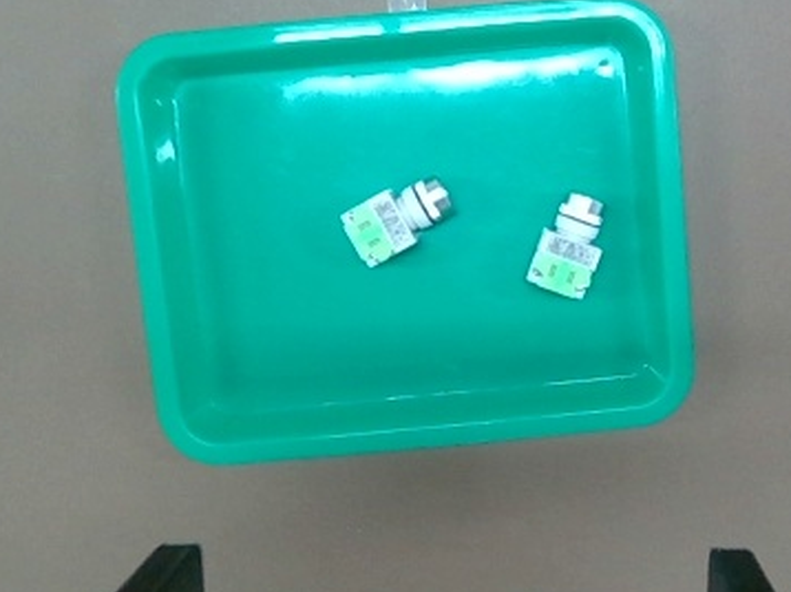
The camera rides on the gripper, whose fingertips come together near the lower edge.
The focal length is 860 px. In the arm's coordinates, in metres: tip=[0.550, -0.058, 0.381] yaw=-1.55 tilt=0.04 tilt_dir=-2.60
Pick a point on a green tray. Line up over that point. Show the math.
Green tray: pixel (292, 350)
Going straight down, the gripper lands at: (485, 267)
Error right in the image ≈ -0.126 m
Error up in the image ≈ -0.050 m
Image right, in the arm's axes = (cos(yaw), sin(yaw)) = (cos(-1.55), sin(-1.55)) = (0.021, -1.000)
Image up, in the arm's axes = (-sin(yaw), cos(yaw)) = (1.000, 0.021)
Move = error right × image right + error up × image up = -0.126 × (0.021, -1.000) + (-0.050) × (1.000, 0.021) = (-0.053, 0.125) m
New position = tip + move = (0.550, -0.058) + (-0.053, 0.125) = (0.497, 0.067) m
Distance to move = √((-0.053)² + 0.125²) = 0.136 m
Lined up to begin with (within 0.02 m)? 0.136 ≥ 0.02, so no
